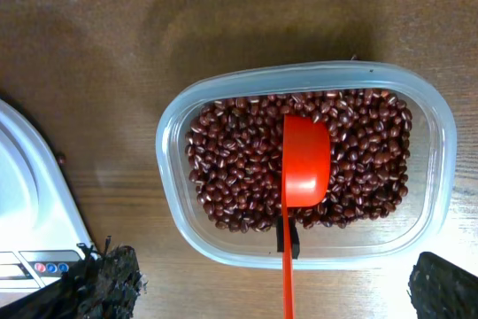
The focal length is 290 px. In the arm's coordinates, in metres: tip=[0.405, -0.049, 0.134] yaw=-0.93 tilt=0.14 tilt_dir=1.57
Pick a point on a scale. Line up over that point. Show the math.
Scale: pixel (42, 230)
Spot straight below the gripper: (294, 175)
Offset right in the picture ≈ -0.237 m
Offset up in the picture ≈ -0.090 m
Picture right, in the arm's axes = (cos(yaw), sin(yaw)) = (cos(-0.93), sin(-0.93)) = (0.598, -0.802)
Picture up, in the arm's axes = (-sin(yaw), cos(yaw)) = (0.802, 0.598)
Move = offset right × picture right + offset up × picture up = -0.237 × (0.598, -0.802) + (-0.090) × (0.802, 0.598) = (-0.214, 0.136) m
New position = tip + move = (0.405, -0.049) + (-0.214, 0.136) = (0.191, 0.087) m
Distance to move = √((-0.214)² + 0.136²) = 0.254 m
Lined up before moving (within 0.02 m)? 0.254 ≥ 0.02, so no
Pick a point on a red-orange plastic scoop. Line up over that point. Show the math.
Red-orange plastic scoop: pixel (305, 162)
Spot straight below the gripper: (294, 175)
Offset right in the picture ≈ 0.007 m
Offset up in the picture ≈ 0.007 m
Picture right, in the arm's axes = (cos(yaw), sin(yaw)) = (cos(-0.93), sin(-0.93)) = (0.598, -0.802)
Picture up, in the arm's axes = (-sin(yaw), cos(yaw)) = (0.802, 0.598)
Move = offset right × picture right + offset up × picture up = 0.007 × (0.598, -0.802) + 0.007 × (0.802, 0.598) = (0.010, -0.001) m
New position = tip + move = (0.405, -0.049) + (0.010, -0.001) = (0.415, -0.050) m
Distance to move = √(0.010² + (-0.001)²) = 0.010 m
Lined up before moving (within 0.02 m)? 0.010 < 0.02, so yes
